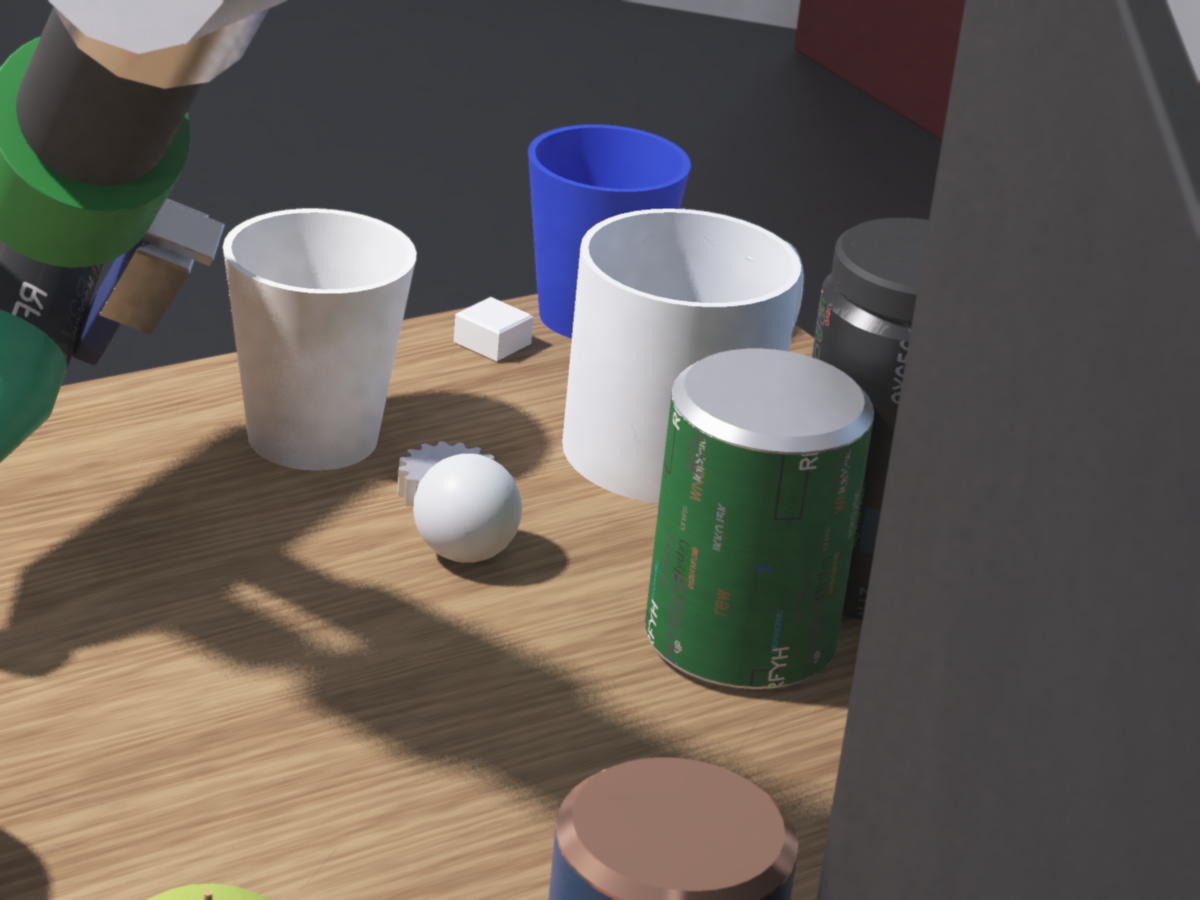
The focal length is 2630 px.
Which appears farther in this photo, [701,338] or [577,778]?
[701,338]

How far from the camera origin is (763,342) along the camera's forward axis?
1071 millimetres

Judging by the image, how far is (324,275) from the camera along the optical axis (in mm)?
1115

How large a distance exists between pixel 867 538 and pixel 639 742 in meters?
0.128

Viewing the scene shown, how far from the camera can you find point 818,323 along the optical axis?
3.271 feet

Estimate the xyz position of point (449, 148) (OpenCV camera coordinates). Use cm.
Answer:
(-18.1, -36.2, 315.8)

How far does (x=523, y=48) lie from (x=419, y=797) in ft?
8.640

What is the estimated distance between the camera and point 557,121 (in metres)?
3.259

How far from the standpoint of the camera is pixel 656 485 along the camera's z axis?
109.1 cm

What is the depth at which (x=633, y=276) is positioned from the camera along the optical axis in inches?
44.67

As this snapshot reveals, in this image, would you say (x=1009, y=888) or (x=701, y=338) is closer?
(x=1009, y=888)

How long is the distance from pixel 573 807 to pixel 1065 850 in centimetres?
35.5

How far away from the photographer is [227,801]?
2.947 feet

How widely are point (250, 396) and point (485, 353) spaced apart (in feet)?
0.466

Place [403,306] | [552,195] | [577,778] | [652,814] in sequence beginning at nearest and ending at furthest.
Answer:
[652,814], [577,778], [403,306], [552,195]

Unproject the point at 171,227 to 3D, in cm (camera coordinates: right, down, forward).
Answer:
(-14.6, -7.6, 89.8)

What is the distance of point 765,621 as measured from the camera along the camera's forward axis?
37.89 inches

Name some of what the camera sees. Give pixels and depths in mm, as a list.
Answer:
- mug (663, 333): 1057 mm
- cup (315, 335): 1052 mm
